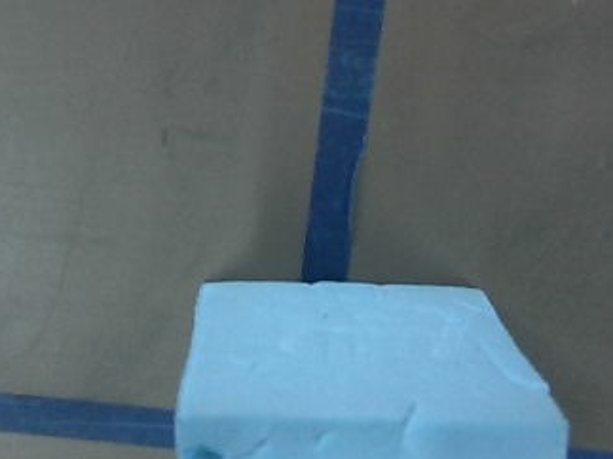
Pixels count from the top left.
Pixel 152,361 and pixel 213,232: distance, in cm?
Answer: 3.3
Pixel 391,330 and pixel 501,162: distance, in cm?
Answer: 4.5
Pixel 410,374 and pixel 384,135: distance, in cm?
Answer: 5.4
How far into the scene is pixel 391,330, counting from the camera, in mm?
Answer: 165
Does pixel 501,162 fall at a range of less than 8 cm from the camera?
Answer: No
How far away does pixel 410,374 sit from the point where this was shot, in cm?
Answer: 15.0
